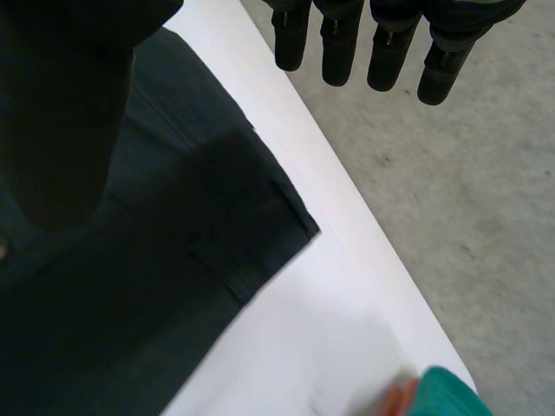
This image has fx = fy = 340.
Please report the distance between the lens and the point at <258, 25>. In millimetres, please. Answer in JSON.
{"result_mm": 709}

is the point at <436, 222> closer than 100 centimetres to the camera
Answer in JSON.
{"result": true}

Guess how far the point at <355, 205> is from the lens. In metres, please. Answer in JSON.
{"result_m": 0.620}

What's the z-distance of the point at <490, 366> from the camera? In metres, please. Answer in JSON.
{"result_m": 0.590}

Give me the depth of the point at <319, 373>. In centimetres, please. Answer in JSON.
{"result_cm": 33.8}

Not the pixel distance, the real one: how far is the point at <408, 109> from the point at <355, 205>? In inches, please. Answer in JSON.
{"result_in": 7.4}

